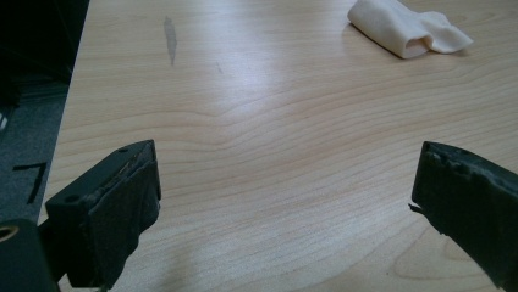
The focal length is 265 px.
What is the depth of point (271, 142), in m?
0.15
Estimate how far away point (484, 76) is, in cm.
22.8
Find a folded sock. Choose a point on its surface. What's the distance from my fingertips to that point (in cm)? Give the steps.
Where the fingertips would meet: at (283, 161), depth ≈ 11.2 cm
Folded sock: at (405, 28), depth ≈ 22.9 cm
Forward = object depth - fingertip depth = 22.9 - 11.2 = 11.7 cm
Right of the fingertips ≈ 11.9 cm
Down from the fingertips ≈ -10.9 cm
Straight-line distance = √(forward² + right² + down²) = √(11.7² + 11.9² + (-10.9)²) = 19.9 cm
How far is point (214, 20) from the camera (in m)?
0.26
